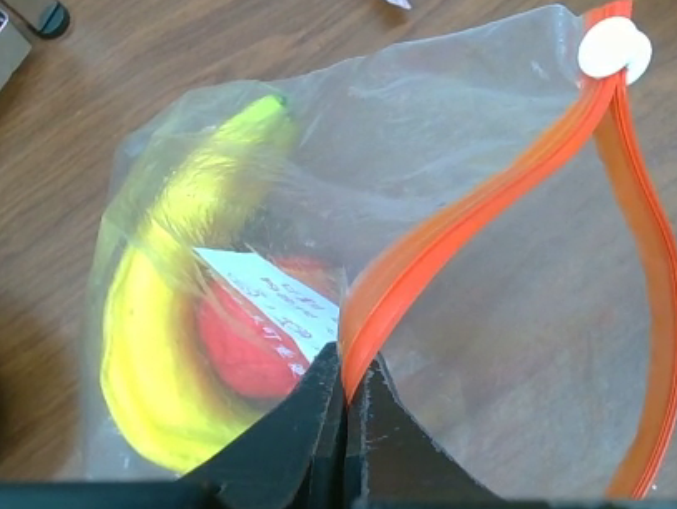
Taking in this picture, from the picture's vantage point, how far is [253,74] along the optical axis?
363 millimetres

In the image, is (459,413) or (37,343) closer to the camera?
(459,413)

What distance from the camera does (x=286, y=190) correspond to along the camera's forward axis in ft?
1.118

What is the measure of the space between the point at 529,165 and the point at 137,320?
0.672 feet

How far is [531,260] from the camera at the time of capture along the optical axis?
0.333 metres

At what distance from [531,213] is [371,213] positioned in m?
0.085

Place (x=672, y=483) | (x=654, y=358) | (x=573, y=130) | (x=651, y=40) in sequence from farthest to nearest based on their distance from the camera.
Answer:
(x=651, y=40)
(x=672, y=483)
(x=654, y=358)
(x=573, y=130)

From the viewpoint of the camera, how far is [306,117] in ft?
1.155

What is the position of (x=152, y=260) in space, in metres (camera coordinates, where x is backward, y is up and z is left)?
(-0.298, -0.003, 0.083)

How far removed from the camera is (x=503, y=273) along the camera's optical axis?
33.4 cm

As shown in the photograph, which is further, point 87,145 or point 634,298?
point 87,145

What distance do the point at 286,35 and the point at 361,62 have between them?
45mm

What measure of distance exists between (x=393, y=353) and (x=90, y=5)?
261 mm

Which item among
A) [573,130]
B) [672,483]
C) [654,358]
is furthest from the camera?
[672,483]

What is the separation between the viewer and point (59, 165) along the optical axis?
14.46 inches

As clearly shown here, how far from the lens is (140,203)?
1.145 feet

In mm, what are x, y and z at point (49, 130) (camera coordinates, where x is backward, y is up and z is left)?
(-371, 69, 160)

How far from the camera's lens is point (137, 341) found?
289 mm

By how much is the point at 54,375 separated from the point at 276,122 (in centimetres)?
17.7

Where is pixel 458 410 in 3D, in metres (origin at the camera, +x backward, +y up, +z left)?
(-0.327, -0.079, -0.061)

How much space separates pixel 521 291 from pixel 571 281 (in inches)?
1.05

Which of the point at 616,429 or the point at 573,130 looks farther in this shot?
the point at 616,429

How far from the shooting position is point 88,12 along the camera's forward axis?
37.9 centimetres
